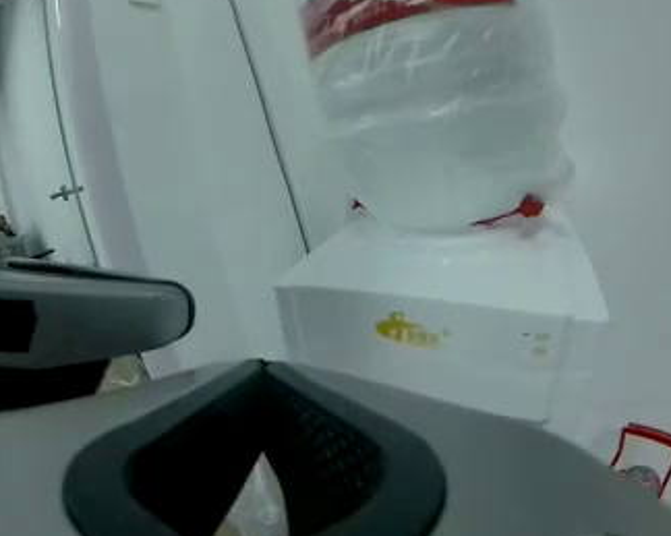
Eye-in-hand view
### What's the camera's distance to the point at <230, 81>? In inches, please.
21.9 inches.

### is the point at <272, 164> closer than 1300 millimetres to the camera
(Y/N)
Y.

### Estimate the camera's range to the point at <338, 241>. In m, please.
0.398 metres.

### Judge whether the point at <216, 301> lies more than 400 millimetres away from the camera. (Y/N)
Y.

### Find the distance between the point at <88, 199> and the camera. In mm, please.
505 millimetres.

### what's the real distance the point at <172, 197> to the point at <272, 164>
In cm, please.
27.1 centimetres.

